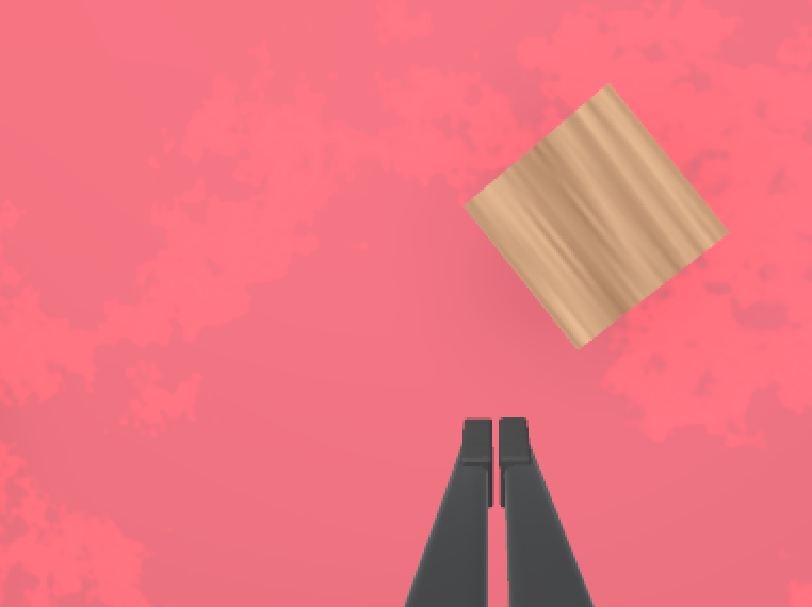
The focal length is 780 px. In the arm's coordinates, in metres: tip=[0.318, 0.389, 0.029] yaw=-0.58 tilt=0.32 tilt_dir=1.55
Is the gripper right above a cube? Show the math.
Cube: pixel (595, 218)
Where the gripper would land: (545, 374)
Error right in the picture ≈ 0.015 m
Error up in the picture ≈ 0.039 m
Picture right, in the arm's axes = (cos(yaw), sin(yaw)) = (cos(-0.58), sin(-0.58)) = (0.836, -0.548)
Picture up, in the arm's axes = (-sin(yaw), cos(yaw)) = (0.548, 0.836)
Move = error right × picture right + error up × picture up = 0.015 × (0.836, -0.548) + 0.039 × (0.548, 0.836) = (0.034, 0.024) m
Goal = tip + move = (0.318, 0.389) + (0.034, 0.024) = (0.352, 0.413) m
Length of the move = √(0.034² + 0.024²) = 0.042 m
Lined up (within 0.02 m)? 0.042 ≥ 0.02, so no
